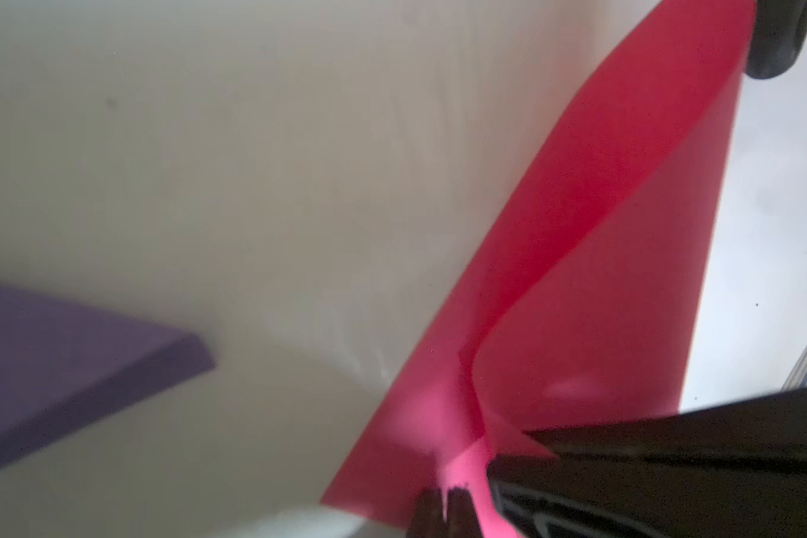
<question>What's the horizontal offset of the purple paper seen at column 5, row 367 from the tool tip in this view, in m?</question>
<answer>The sideways correction needed to align the end effector with the purple paper seen at column 5, row 367 is 0.051 m left.</answer>
